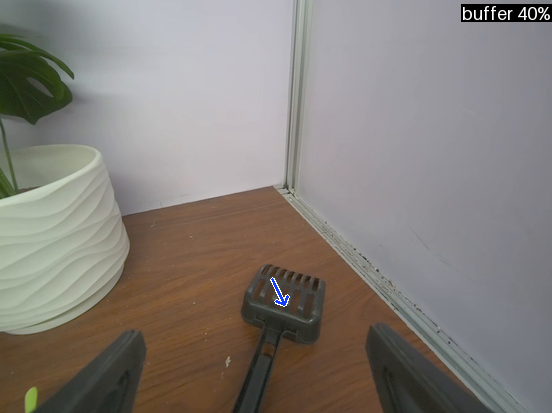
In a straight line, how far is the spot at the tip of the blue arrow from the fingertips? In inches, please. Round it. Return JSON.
{"estimate_in": 7}

